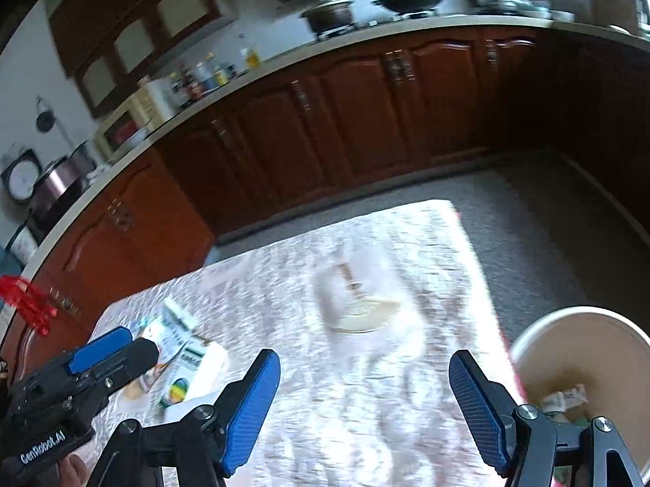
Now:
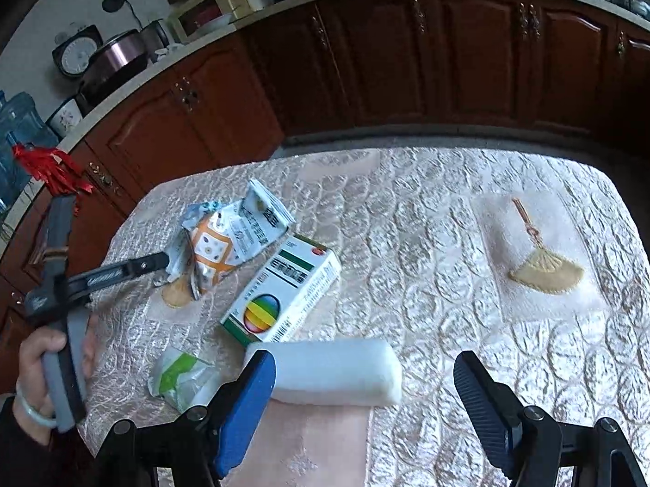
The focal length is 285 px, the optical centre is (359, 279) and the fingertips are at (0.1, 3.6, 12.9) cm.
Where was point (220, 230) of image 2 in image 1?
[153, 339]
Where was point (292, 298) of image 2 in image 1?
[192, 378]
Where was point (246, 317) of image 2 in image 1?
[171, 395]
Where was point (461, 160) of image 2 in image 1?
[307, 243]
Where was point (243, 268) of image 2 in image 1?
[171, 363]
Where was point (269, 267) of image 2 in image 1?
[180, 360]
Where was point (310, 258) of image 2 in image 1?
[201, 349]
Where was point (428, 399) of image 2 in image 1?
[279, 428]
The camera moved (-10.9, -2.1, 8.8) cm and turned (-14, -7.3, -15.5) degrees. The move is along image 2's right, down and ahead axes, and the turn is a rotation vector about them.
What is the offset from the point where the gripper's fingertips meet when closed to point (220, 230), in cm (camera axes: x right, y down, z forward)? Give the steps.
In image 1: (153, 339)
Lens distortion: too large to triangulate
Depth ≈ 27.8 cm
Right of the camera ≈ -14.9 cm
Down from the camera ≈ -5.3 cm
Offset = (right, down, depth) - fingertips = (-14.9, -5.3, 27.8) - (0.1, 3.6, 12.9) = (-15.0, -8.9, 14.9) cm
Between the fingers? no
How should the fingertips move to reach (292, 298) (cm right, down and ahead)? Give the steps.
In image 1: (192, 378)
Lens distortion: too large to triangulate
Depth ≈ 20.3 cm
Right of the camera = (x - centre x) · depth / focal length = (292 - 359) · 20.3 / 285 = -4.8 cm
Down from the camera = (y - centre y) · depth / focal length = (298 - 279) · 20.3 / 285 = 1.4 cm
Offset = (right, down, depth) - fingertips = (-4.8, 1.4, 20.3) - (0.1, 3.6, 12.9) = (-4.9, -2.2, 7.4) cm
Between the fingers? no
